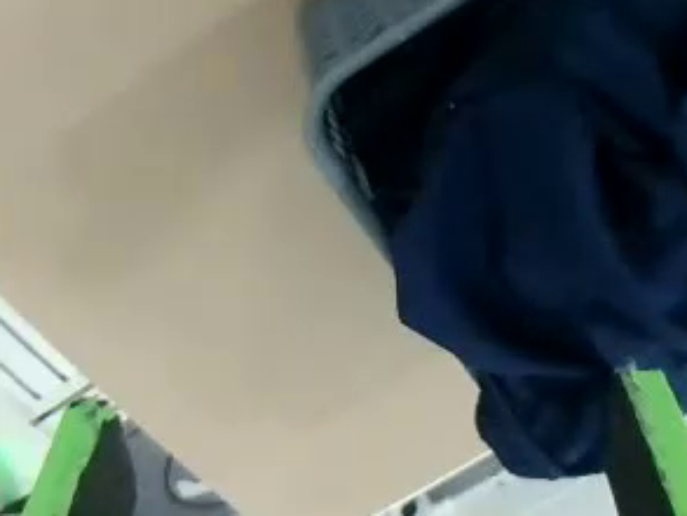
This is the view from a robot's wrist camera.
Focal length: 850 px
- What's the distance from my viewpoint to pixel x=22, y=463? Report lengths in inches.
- 25 in
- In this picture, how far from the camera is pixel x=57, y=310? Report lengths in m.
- 0.43 m
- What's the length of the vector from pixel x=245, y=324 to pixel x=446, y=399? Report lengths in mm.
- 131 mm
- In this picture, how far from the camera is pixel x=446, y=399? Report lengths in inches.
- 20 in
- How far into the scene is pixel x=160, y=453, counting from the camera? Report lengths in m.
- 1.62 m
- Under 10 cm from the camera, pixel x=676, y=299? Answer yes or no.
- No
